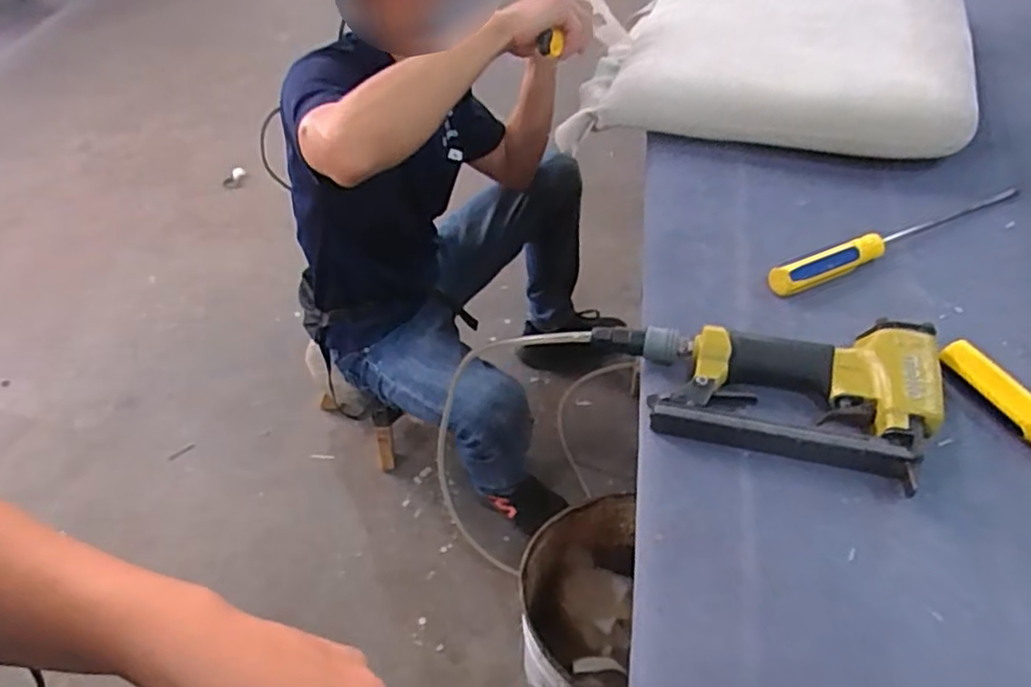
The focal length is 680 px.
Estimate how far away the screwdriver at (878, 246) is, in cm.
65.5
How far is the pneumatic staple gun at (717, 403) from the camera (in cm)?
52.8
